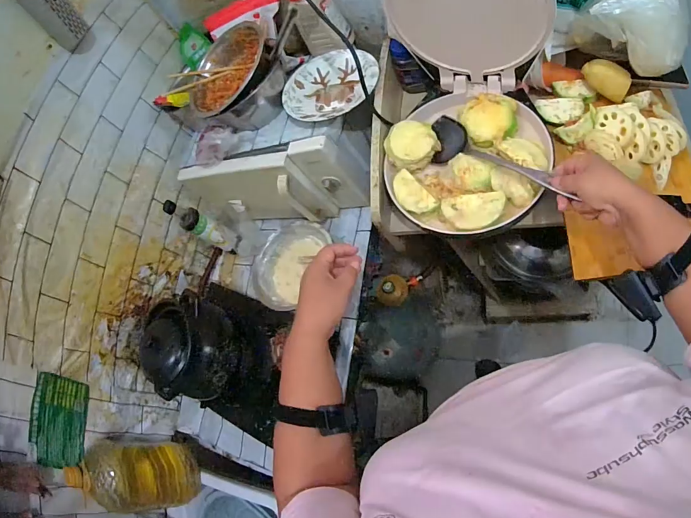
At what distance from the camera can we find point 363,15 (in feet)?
2.353

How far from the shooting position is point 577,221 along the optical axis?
50.4 centimetres

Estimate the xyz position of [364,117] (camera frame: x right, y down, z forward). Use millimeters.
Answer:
(31, -286, 749)

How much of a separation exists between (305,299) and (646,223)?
40.7 centimetres

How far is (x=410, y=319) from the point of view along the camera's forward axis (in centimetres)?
116.4

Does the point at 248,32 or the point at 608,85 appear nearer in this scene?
the point at 608,85

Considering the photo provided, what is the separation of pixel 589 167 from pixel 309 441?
456mm

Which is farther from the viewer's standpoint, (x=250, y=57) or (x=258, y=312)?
(x=258, y=312)

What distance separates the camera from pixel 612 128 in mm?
485

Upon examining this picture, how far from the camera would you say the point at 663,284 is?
317mm

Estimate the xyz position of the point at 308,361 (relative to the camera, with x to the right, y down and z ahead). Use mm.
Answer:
(-46, 119, 442)

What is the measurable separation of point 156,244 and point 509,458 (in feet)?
2.859

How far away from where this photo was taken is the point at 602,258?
476 mm

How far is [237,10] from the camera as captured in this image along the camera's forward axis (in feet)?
2.294

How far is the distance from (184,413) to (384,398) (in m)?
0.577

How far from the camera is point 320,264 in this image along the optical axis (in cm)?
49.3

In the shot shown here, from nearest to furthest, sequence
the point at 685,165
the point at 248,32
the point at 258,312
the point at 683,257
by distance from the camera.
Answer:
1. the point at 683,257
2. the point at 685,165
3. the point at 248,32
4. the point at 258,312

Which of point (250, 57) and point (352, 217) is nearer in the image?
point (250, 57)

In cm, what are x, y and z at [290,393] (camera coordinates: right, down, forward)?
(-7.0, 15.6, 43.6)

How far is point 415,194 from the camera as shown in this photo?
0.586 meters

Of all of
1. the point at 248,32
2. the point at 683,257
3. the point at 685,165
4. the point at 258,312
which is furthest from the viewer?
the point at 258,312

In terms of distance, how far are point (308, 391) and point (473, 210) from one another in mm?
341

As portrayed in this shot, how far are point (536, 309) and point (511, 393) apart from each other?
1.001 meters
